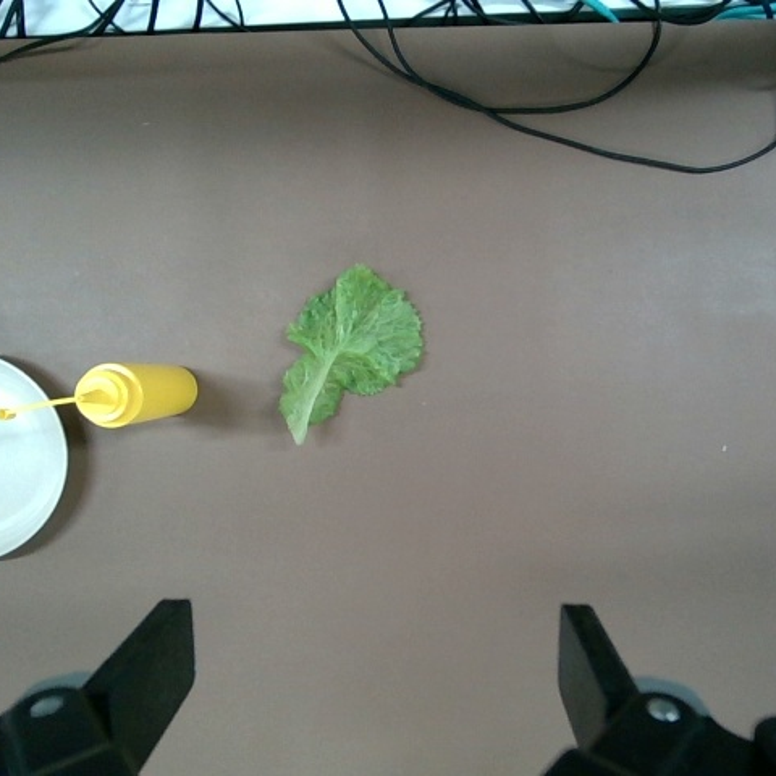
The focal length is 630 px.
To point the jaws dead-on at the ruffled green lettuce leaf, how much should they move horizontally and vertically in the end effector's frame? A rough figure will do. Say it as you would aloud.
Left: five centimetres, up: five centimetres
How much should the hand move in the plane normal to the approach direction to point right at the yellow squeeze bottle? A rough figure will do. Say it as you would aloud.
Left: twenty centimetres, up: two centimetres
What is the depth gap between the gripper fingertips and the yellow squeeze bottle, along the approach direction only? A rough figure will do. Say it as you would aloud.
Thirty-one centimetres
